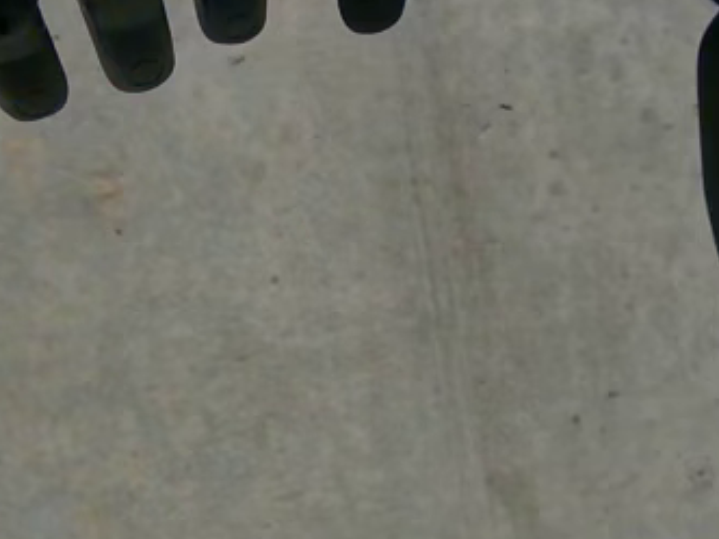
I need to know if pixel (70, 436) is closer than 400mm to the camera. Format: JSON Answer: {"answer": false}
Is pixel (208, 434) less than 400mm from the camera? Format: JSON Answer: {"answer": false}
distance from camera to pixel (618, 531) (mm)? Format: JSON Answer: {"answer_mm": 736}
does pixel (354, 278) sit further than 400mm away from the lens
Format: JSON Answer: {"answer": true}
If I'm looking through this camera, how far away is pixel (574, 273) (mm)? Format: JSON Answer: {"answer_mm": 726}
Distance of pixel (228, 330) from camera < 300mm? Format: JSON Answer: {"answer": false}
